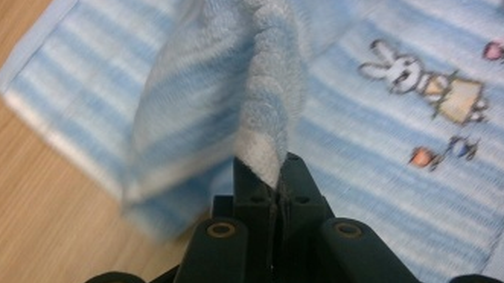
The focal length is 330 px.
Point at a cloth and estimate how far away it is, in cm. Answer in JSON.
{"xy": [390, 79], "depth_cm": 15.8}
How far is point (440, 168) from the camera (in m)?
0.151
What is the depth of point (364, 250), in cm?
6.7
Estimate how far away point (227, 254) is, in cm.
6.6
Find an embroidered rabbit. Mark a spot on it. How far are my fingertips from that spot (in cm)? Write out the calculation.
Where the fingertips would meet: at (264, 186), depth: about 11.2 cm
Embroidered rabbit: at (451, 93), depth: about 15.4 cm
Ahead = object depth - fingertip depth = 15.4 - 11.2 = 4.2 cm
Right of the fingertips: about 9.2 cm
Down from the fingertips: about -4.1 cm
Total distance = sqrt(ahead^2 + right^2 + down^2) = sqrt(4.2^2 + 9.2^2 + (-4.1)^2) = 10.9 cm
